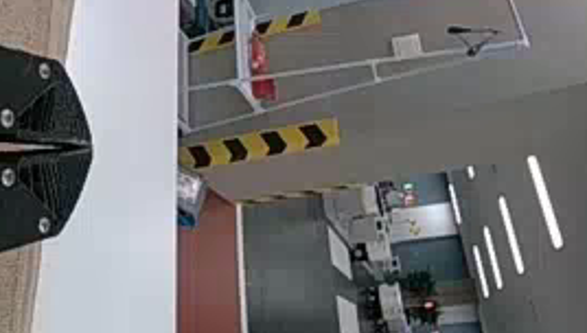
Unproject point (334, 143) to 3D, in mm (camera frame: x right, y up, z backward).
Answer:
(180, 108, -2204)

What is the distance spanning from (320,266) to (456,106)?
3.98m

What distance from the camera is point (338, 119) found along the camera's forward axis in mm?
2163

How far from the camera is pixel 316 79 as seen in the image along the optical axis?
225.4cm

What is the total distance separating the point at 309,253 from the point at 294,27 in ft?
11.09

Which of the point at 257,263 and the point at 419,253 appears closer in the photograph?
the point at 257,263

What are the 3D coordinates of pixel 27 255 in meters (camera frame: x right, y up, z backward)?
(-0.141, -0.047, -0.242)

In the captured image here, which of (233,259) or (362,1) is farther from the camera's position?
(233,259)

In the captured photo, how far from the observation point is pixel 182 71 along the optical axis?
235.4 centimetres

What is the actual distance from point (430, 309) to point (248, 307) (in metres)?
10.81

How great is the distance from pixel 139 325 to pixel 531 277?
314.32 inches

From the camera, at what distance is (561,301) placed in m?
6.19

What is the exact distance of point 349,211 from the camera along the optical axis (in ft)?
23.88

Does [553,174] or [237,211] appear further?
[553,174]

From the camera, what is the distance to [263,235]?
12.402ft

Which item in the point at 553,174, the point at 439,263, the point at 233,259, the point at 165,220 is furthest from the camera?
the point at 439,263

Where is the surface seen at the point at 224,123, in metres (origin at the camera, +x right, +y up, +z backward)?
(-0.335, 0.206, -2.262)

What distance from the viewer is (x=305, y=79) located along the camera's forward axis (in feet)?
7.45

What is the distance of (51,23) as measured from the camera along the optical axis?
0.29 m

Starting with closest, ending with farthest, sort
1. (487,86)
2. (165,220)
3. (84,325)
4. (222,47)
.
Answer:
(84,325) < (165,220) < (487,86) < (222,47)

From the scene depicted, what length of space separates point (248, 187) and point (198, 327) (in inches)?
31.12

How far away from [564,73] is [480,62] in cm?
30.8

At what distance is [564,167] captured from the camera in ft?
16.87
